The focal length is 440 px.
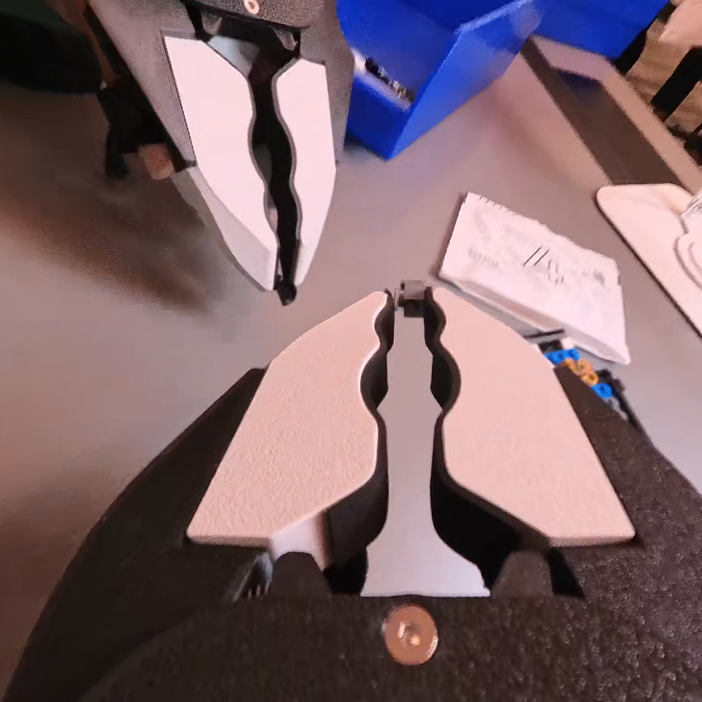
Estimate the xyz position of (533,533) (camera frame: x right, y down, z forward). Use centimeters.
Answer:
(2.7, 2.6, 6.2)

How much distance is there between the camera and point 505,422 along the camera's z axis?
0.080 metres

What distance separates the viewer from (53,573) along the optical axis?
0.531 ft

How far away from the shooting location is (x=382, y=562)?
18.4 cm

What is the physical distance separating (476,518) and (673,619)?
27 mm

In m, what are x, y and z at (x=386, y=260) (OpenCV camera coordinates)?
(0.025, -0.057, 0.268)

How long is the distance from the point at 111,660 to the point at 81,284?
0.626 ft

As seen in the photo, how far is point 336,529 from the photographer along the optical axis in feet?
0.232

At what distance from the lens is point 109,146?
232 millimetres

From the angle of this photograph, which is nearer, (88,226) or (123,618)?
(123,618)

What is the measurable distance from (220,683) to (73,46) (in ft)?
1.106

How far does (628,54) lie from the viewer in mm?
1960

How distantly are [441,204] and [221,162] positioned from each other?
0.190 m

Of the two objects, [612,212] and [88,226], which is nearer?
[88,226]

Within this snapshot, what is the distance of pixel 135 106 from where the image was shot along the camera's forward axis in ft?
0.534

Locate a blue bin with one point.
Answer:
(453,25)

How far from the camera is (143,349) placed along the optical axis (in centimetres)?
20.5

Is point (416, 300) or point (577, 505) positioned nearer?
point (577, 505)
